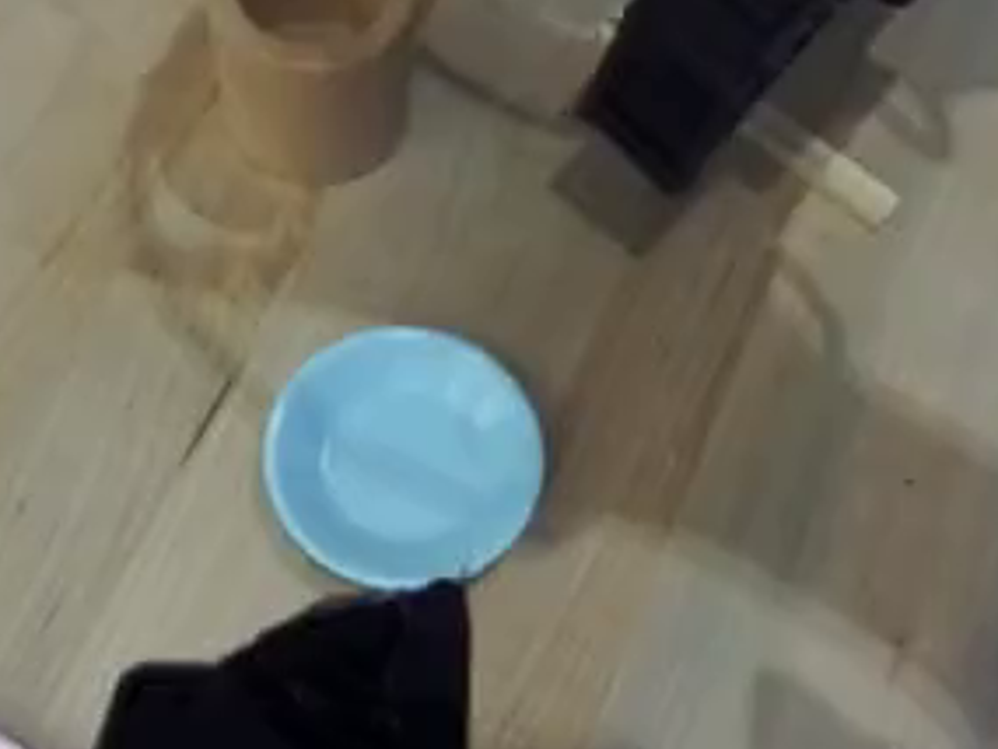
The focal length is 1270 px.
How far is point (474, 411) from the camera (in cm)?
37.4
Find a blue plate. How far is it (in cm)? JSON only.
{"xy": [400, 432], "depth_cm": 37.2}
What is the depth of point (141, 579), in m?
0.354
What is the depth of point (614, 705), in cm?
35.8
